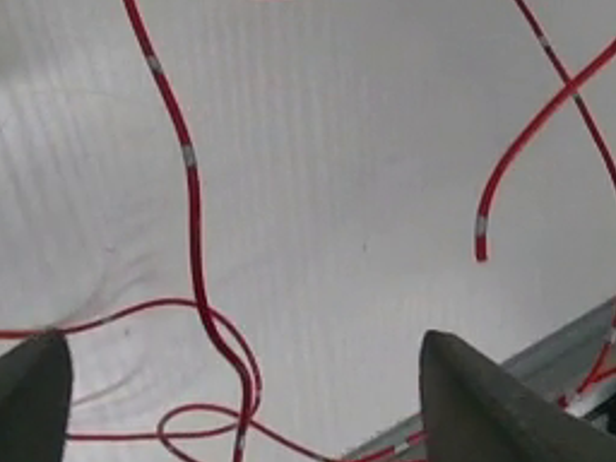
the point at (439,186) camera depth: 0.259 metres
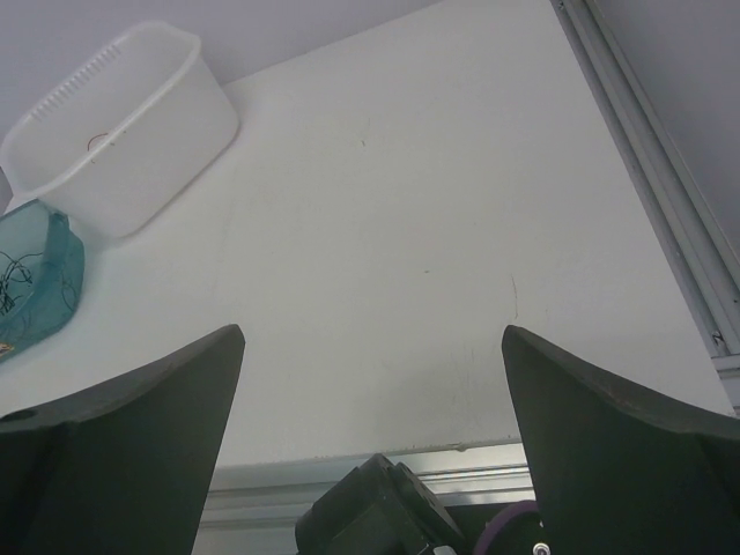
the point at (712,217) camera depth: 0.440 metres
